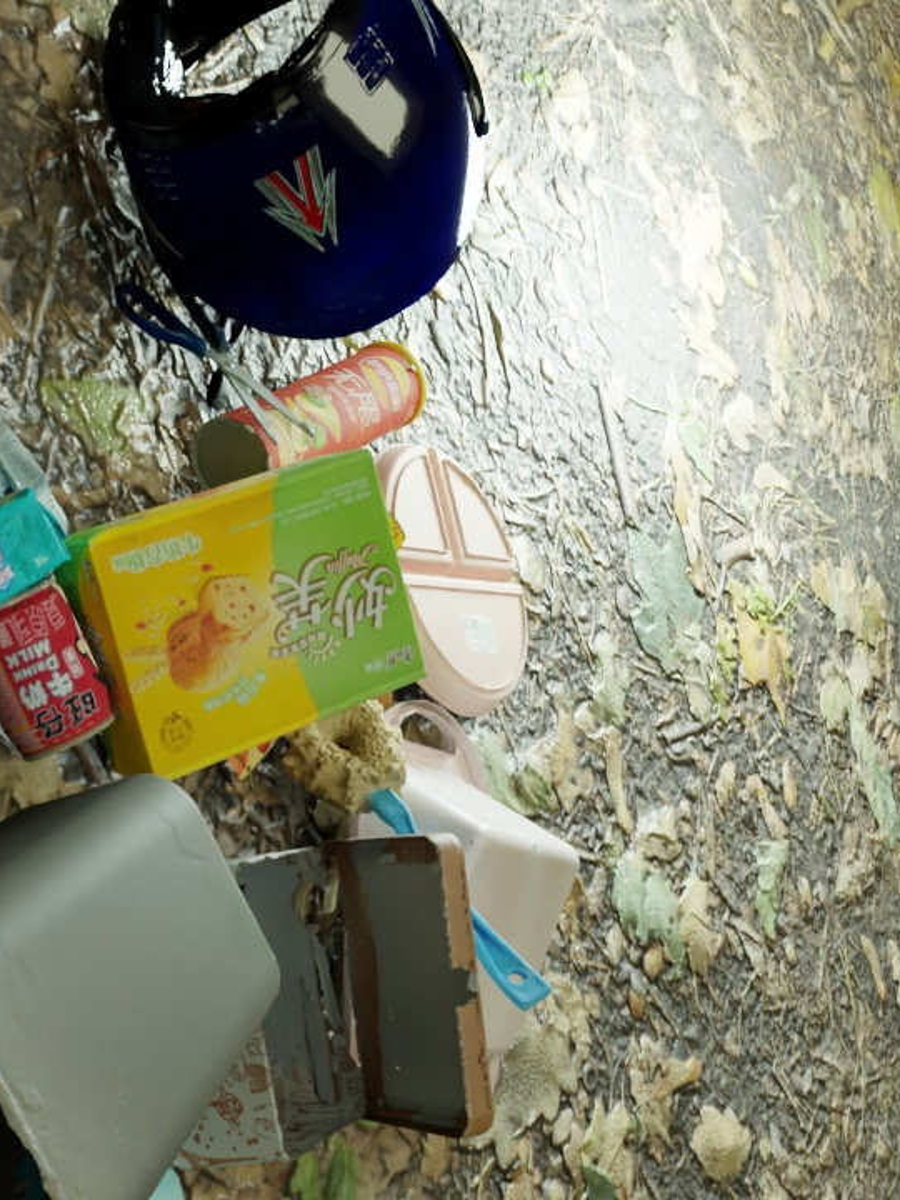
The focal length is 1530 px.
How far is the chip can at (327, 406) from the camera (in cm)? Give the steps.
Edges: (197, 476), (421, 370)
Physical size across the view ≈ 18.4 cm
Size in pixels = sqrt((421 - 197)^2 + (476 - 370)^2) = 248 px
Depth = focal length * physical size / size in pixels = 1530 * 18.4 / 248 = 113.5 cm
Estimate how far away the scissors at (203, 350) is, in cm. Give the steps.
Edges: (115, 289), (315, 438)
Physical size across the view ≈ 17.3 cm
Size in pixels = sqrt((315 - 115)^2 + (438 - 289)^2) = 249 px
Depth = focal length * physical size / size in pixels = 1530 * 17.3 / 249 = 106.3 cm
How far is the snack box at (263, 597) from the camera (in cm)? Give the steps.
Edges: (86, 632), (397, 538)
Physical size across the view ≈ 20.5 cm
Size in pixels = sqrt((397 - 86)^2 + (632 - 538)^2) = 325 px
Depth = focal length * physical size / size in pixels = 1530 * 20.5 / 325 = 96.5 cm
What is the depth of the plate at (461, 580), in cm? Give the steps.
Edges: (428, 446), (481, 716)
Physical size across the view ≈ 22.0 cm
Size in pixels = sqrt((481 - 428)^2 + (716 - 446)^2) = 275 px
Depth = focal length * physical size / size in pixels = 1530 * 22.0 / 275 = 122.4 cm
